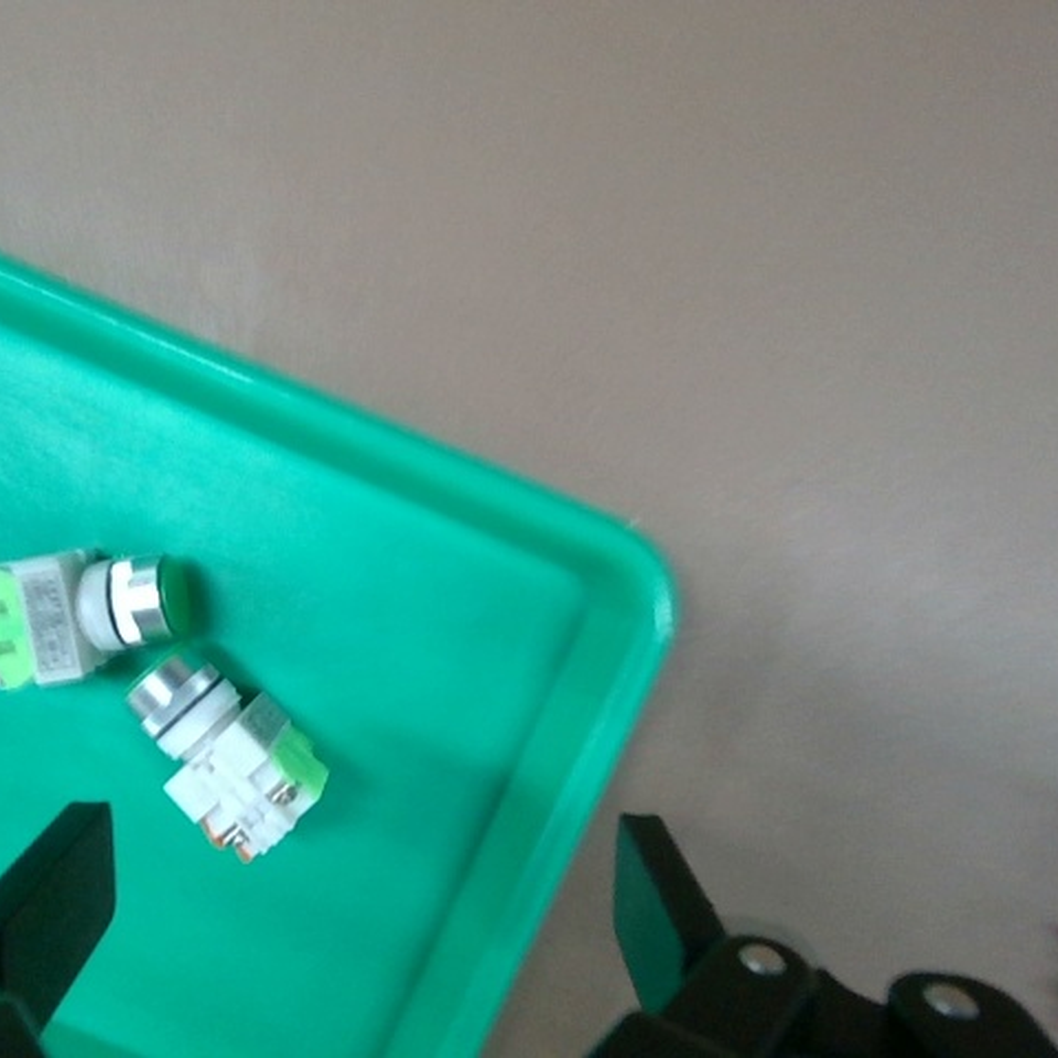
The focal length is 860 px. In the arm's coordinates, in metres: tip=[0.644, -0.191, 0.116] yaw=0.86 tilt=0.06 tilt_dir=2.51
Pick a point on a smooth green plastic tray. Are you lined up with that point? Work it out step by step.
Smooth green plastic tray: at (366, 576)
Going straight down, the gripper lands at: (390, 715)
Gap right in the image ≈ -0.006 m
Gap up in the image ≈ 0.046 m
Image right, in the arm's axes = (cos(yaw), sin(yaw)) = (cos(0.86), sin(0.86)) = (0.652, 0.758)
Image up, in the arm's axes = (-sin(yaw), cos(yaw)) = (-0.758, 0.652)
Move = gap right × image right + gap up × image up = -0.006 × (0.652, 0.758) + 0.046 × (-0.758, 0.652) = (-0.039, 0.025) m
Target = tip + move = (0.644, -0.191) + (-0.039, 0.025) = (0.605, -0.166) m
Distance to move = √((-0.039)² + 0.025²) = 0.046 m
Lined up (within 0.02 m)? 0.046 ≥ 0.02, so no
